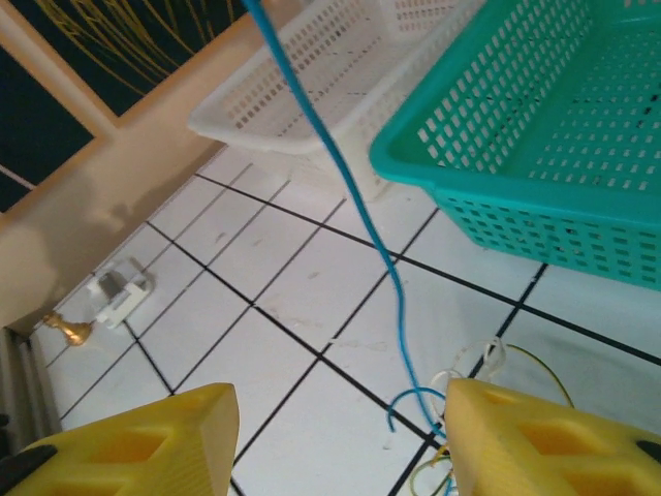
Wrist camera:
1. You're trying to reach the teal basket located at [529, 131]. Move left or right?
Right.
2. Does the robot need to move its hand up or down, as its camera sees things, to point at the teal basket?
Up.
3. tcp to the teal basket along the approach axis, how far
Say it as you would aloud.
Eleven inches.
